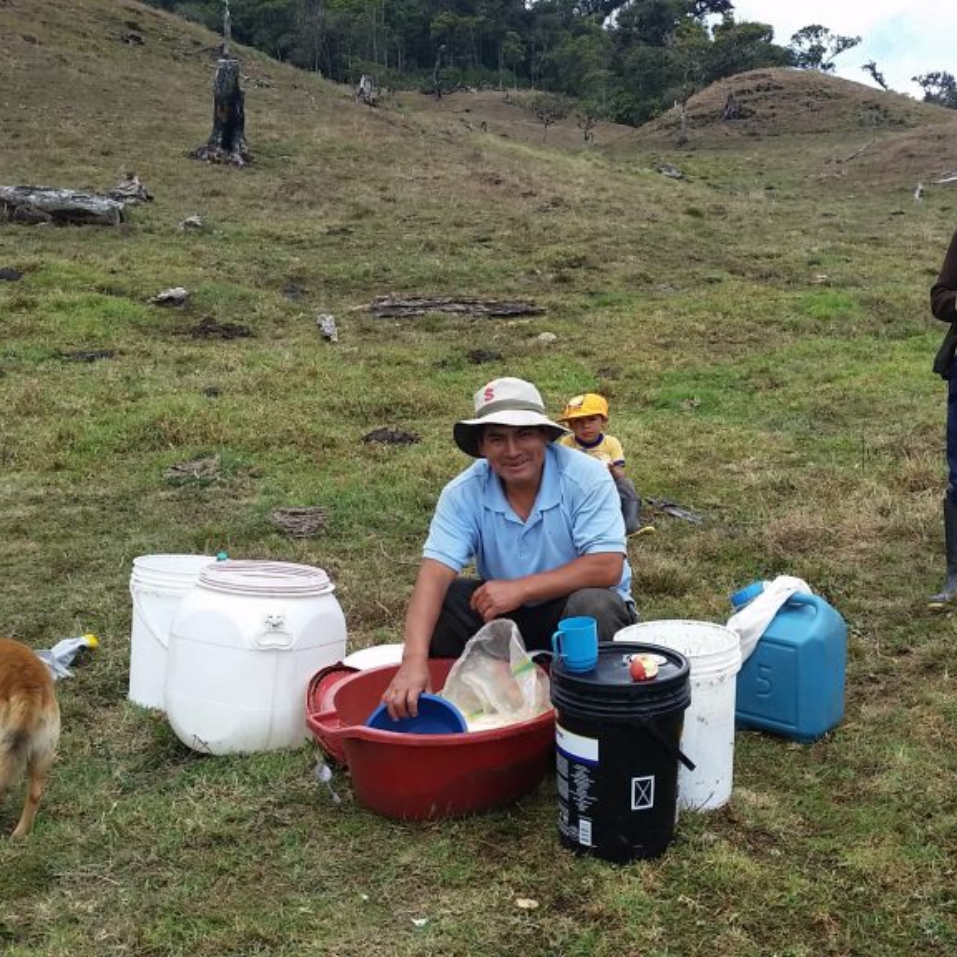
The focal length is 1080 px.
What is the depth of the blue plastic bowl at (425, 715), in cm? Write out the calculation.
Edge pixels: (365, 721), (466, 721)
Physical size: about 31.6 cm
Apparent size = 466 - 365 = 101 px
Distance from the camera = focal length * physical size / apparent size = 1080 * 31.6 / 101 = 337.9 cm
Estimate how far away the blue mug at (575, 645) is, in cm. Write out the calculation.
Edge pixels: (576, 616), (576, 673)
Physical size: about 15.7 cm
Apparent size = 673 - 616 = 57 px
Distance from the camera = focal length * physical size / apparent size = 1080 * 15.7 / 57 = 297.5 cm
